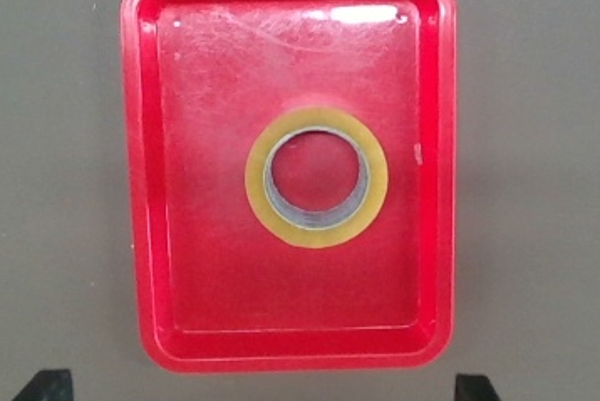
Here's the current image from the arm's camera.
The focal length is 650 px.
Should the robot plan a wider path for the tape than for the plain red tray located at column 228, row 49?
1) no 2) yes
1
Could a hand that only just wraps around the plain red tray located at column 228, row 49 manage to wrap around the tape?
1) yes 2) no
1
